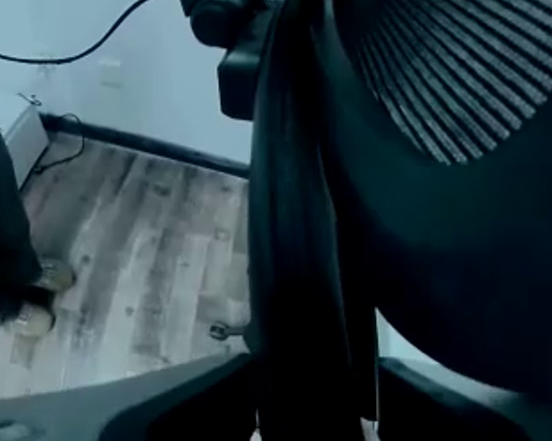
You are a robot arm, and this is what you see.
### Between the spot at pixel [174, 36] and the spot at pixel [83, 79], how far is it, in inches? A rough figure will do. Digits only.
18

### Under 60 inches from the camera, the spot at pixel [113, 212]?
Yes.

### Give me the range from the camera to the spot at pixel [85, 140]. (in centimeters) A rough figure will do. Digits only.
116

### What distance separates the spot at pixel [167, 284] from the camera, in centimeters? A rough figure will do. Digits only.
102

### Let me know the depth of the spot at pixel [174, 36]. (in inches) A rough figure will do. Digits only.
31

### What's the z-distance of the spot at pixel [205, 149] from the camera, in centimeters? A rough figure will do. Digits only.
123

